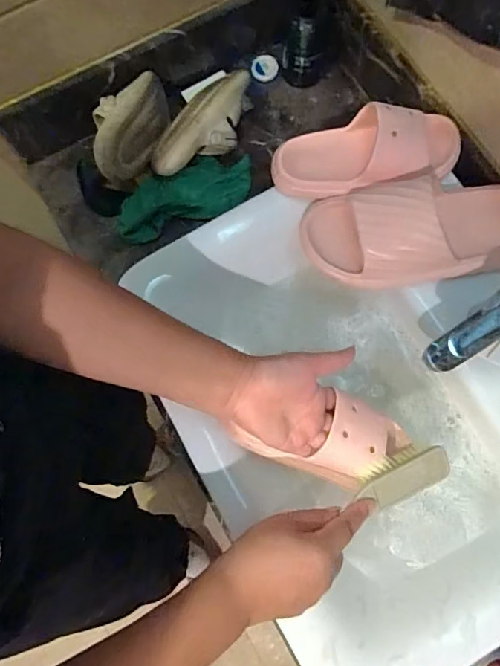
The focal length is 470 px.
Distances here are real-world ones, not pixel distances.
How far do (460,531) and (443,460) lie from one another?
12.3cm

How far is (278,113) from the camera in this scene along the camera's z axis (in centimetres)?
71.5

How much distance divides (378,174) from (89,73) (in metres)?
0.405

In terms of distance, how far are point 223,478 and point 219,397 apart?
12.9 cm

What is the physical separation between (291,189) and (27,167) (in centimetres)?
41.7

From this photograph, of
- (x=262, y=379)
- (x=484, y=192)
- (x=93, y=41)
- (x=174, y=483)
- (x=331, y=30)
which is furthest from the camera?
(x=174, y=483)

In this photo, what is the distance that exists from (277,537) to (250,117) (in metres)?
0.588

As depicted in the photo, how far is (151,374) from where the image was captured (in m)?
0.407

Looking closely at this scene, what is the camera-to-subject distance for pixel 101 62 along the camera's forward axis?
24.48 inches

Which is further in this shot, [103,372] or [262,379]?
[262,379]

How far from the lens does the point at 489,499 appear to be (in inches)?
21.12

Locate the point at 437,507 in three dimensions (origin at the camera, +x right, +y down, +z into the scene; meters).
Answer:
(0.216, 0.200, 0.543)

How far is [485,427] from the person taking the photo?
551 millimetres

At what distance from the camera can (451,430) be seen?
563 millimetres

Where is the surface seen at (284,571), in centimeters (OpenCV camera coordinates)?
(2.8, 19.2, 38.3)

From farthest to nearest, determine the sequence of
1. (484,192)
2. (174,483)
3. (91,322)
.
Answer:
(174,483) > (484,192) > (91,322)

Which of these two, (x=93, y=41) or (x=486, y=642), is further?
(x=93, y=41)

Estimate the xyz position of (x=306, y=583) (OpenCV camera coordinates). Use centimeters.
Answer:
(4.6, 20.5, 39.0)

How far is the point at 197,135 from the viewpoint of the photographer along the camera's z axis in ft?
2.019

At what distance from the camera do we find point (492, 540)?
0.522m

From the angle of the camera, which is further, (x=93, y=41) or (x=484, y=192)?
(x=93, y=41)

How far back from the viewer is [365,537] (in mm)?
544

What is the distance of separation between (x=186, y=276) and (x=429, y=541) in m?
0.421
